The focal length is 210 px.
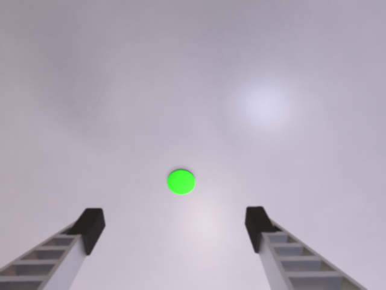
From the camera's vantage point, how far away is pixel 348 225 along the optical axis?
20.3 centimetres

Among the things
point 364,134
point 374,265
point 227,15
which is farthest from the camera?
point 374,265

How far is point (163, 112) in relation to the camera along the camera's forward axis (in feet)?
0.53

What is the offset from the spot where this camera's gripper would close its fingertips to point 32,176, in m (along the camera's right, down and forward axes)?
(-0.124, -0.019, 0.042)

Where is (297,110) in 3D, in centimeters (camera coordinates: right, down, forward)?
(8.1, -2.7, 16.2)

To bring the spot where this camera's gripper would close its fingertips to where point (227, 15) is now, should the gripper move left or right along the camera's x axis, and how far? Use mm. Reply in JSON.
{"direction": "right", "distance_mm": 34}

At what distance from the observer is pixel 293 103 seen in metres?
0.16

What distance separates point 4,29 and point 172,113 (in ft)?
0.40

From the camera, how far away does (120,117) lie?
0.16 m

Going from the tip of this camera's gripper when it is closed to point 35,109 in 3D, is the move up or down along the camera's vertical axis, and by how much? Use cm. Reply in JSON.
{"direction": "up", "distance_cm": 7.3}

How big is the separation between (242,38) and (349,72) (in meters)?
0.08

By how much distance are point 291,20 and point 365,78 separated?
2.83 inches

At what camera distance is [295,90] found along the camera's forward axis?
157 mm

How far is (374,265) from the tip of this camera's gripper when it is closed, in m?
0.24

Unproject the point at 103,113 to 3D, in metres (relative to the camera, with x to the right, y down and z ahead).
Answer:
(-0.069, -0.024, 0.160)

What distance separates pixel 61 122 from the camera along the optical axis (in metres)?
0.16

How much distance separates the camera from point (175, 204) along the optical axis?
0.19 m

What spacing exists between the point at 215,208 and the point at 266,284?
0.380 feet

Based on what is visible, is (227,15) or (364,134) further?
(364,134)

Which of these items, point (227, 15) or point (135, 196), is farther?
point (135, 196)

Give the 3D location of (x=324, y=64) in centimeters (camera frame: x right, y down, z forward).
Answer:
(9.5, -5.8, 15.1)

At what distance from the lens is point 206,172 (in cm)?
17.9

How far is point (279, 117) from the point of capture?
0.16 m

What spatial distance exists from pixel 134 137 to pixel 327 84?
0.499ft

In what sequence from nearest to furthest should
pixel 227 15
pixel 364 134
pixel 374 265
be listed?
pixel 227 15
pixel 364 134
pixel 374 265

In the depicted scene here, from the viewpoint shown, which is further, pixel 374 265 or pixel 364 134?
pixel 374 265

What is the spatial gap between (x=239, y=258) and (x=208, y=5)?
224 mm
